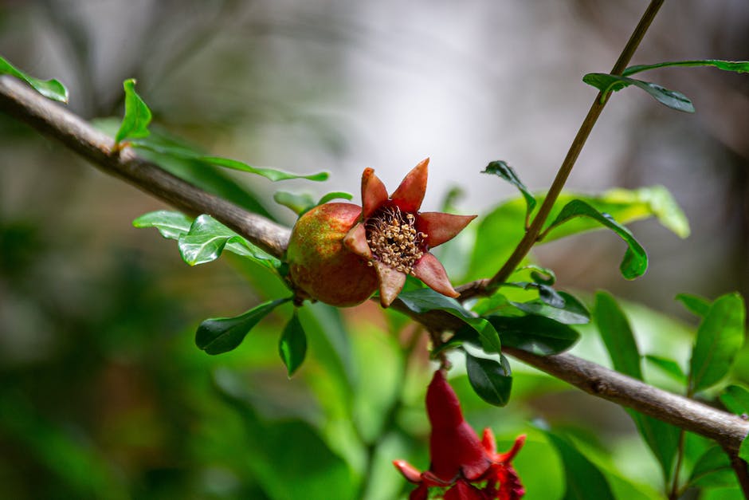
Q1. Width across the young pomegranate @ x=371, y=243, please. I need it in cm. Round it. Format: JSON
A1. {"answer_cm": 3}

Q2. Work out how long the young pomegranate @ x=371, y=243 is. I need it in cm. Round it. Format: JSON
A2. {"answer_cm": 5}

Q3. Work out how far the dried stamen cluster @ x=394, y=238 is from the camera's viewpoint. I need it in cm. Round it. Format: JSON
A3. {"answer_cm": 23}

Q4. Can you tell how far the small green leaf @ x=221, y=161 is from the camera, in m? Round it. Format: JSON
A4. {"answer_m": 0.27}

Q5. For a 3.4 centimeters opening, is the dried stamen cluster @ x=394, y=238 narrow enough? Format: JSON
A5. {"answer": true}

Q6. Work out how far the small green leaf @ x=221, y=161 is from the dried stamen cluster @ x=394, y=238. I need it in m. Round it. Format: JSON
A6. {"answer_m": 0.07}

